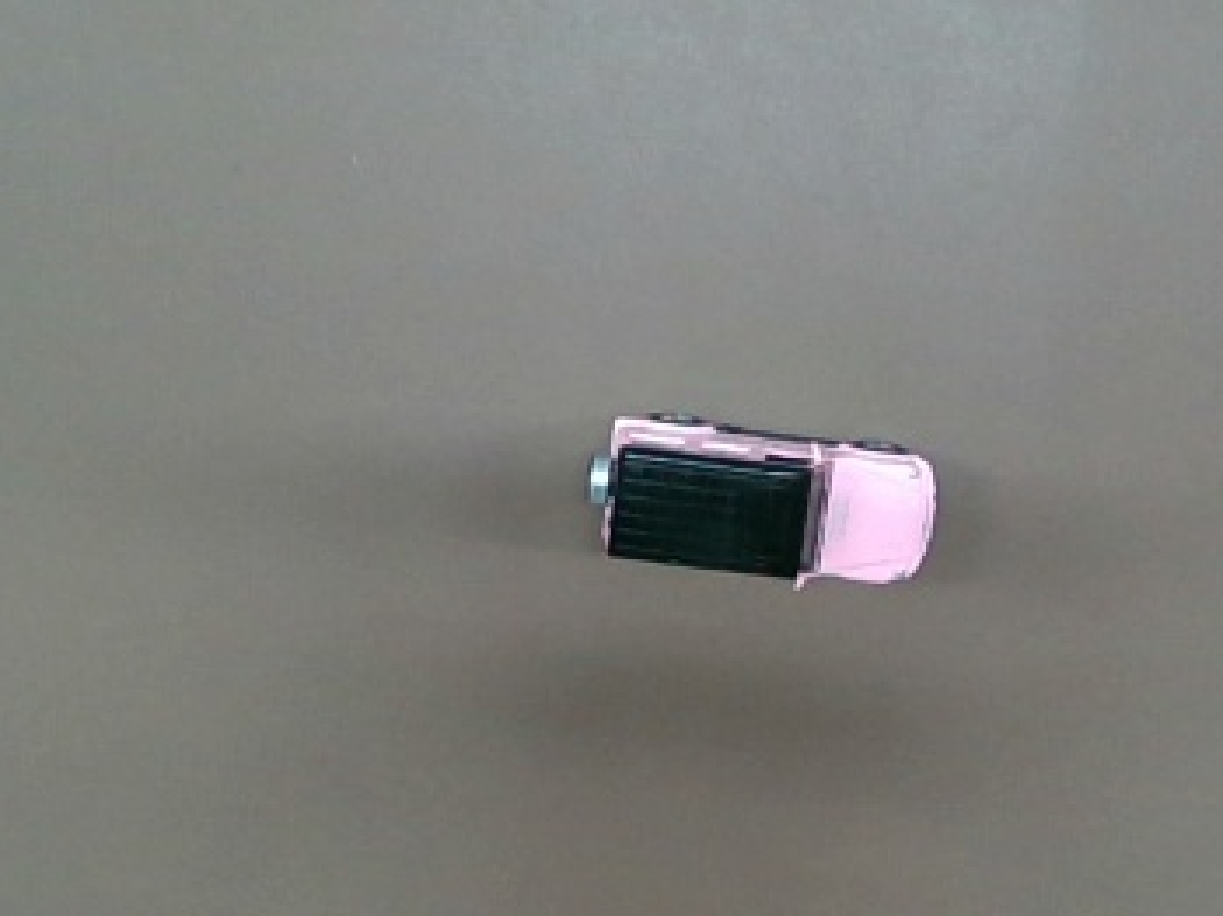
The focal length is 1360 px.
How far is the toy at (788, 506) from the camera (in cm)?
50.3
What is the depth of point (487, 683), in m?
0.555
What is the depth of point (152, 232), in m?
0.529
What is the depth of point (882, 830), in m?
0.563
